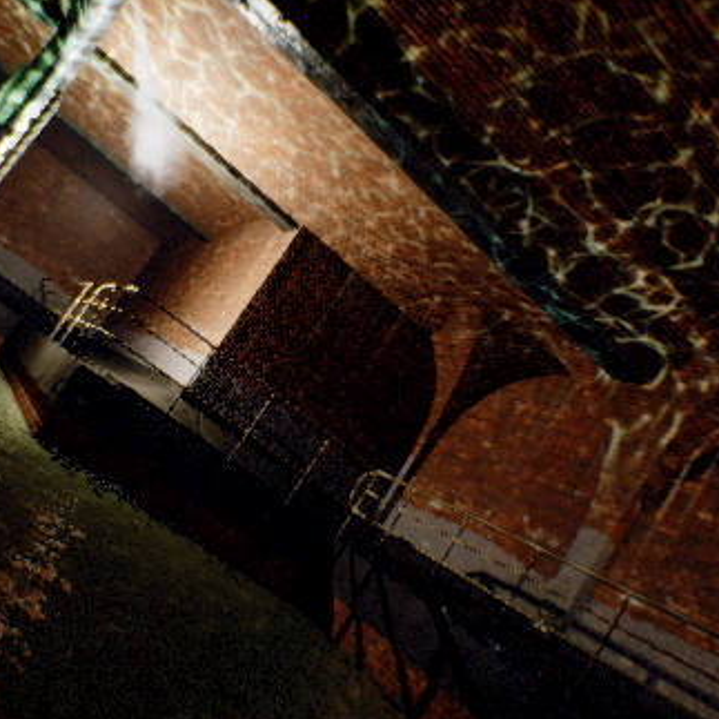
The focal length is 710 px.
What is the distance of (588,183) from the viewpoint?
823 cm

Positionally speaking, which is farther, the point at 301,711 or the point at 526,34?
the point at 301,711

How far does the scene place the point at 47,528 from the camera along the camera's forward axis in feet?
30.8

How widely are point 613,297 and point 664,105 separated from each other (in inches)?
136

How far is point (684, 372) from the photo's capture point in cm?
1047

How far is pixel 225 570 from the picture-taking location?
1089 cm

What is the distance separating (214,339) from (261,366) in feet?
3.31

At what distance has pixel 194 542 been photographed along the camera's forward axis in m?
10.3

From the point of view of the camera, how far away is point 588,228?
8.88m

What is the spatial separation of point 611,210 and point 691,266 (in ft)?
3.67

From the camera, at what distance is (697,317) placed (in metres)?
9.51

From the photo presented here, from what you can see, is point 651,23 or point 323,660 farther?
point 323,660

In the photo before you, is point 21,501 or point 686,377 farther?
point 686,377

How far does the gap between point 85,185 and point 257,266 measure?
9.68m

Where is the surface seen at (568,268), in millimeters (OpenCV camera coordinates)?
(2588, -1193, 9670)

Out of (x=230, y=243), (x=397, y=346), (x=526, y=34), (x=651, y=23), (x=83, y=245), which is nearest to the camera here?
(x=651, y=23)

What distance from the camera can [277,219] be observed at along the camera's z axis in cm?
1337

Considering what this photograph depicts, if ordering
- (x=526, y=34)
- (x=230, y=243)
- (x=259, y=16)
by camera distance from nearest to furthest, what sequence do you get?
1. (x=526, y=34)
2. (x=259, y=16)
3. (x=230, y=243)

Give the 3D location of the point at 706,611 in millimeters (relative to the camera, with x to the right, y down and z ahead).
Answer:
(4178, 3086, 9853)

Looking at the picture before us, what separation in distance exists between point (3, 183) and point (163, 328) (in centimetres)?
794

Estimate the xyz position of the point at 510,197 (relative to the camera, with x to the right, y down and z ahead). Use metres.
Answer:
(1.75, -1.97, 8.92)

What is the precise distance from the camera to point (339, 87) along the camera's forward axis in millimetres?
8223

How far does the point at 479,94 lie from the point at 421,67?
671 millimetres
